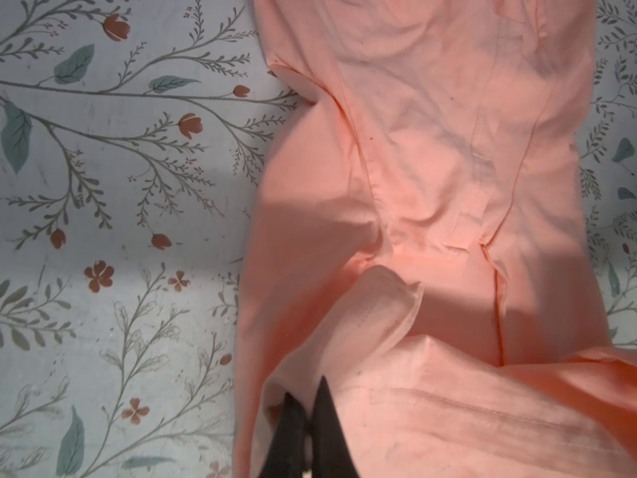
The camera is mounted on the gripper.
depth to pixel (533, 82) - 22.7 cm
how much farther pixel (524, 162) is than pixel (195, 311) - 5.8 cm
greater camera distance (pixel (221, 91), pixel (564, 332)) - Pixel (564, 332)
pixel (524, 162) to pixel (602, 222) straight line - 10.5 cm
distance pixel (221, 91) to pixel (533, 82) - 24.7 cm
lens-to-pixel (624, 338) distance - 25.1 cm
